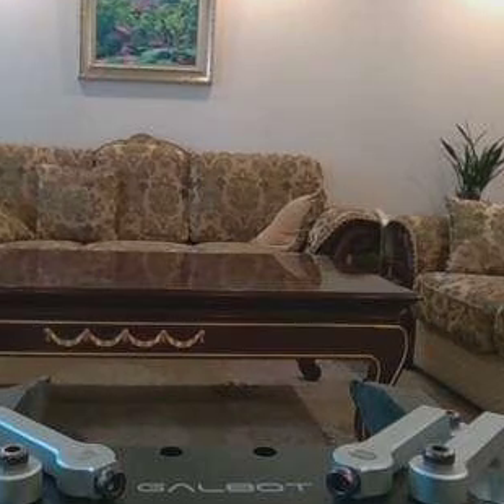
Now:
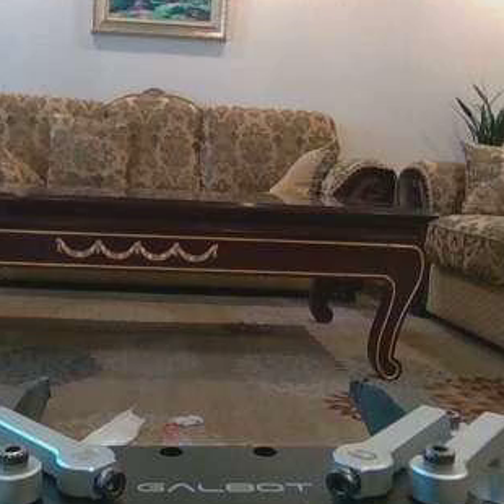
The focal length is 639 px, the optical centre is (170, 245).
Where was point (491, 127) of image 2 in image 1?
[475, 167]
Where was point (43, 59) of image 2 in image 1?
[30, 106]
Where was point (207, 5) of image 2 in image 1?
[192, 50]
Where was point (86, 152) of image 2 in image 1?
[75, 202]
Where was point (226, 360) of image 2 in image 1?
[215, 435]
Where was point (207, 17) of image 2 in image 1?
[193, 61]
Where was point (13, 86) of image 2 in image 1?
[0, 136]
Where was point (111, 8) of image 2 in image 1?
[97, 55]
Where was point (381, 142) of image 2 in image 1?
[368, 180]
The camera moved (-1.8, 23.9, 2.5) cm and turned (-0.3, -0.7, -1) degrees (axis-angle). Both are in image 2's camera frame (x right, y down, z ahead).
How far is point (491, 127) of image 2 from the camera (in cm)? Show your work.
Same point in image 1: (475, 167)
Lens distortion: small
Without the rotation = (475, 167) rotated by (0.3, 0.7, 1) degrees = (486, 169)
Shift in y = 169 − 127 = 42 px
Pixels from centre = 169 − 245 = -76 px
Depth = (focal length × move down − pixels from centre × move ahead) / shift = (639 × 23.9 − (-76) × 2.5) / 42 = (15272.1 − (-190)) / 42 = 15462.1 / 42 = 368.1 cm
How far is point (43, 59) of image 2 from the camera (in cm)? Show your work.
Same point in image 1: (30, 106)
Lens distortion: small
Without the rotation = (30, 106) rotated by (0.3, 0.7, 1) degrees = (40, 101)
Shift in y = 101 − 59 = 42 px
Pixels from centre = 101 − 245 = -144 px
Depth = (focal length × move down − pixels from centre × move ahead) / shift = (639 × 23.9 − (-144) × 2.5) / 42 = (15272.1 − (-360)) / 42 = 15632.1 / 42 = 372.2 cm
